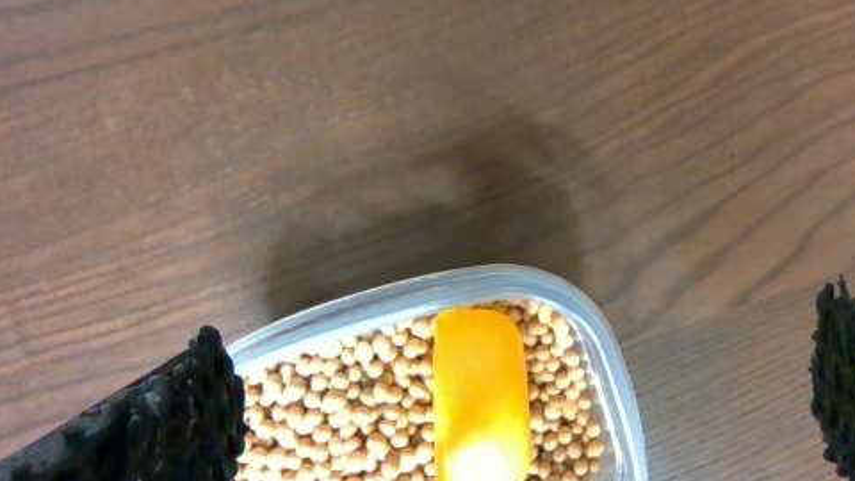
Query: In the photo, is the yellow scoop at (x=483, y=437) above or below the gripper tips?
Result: below
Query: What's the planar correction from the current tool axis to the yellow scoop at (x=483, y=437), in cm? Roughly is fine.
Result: 1 left, 8 down
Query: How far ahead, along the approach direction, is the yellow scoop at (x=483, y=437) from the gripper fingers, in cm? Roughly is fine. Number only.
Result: 5
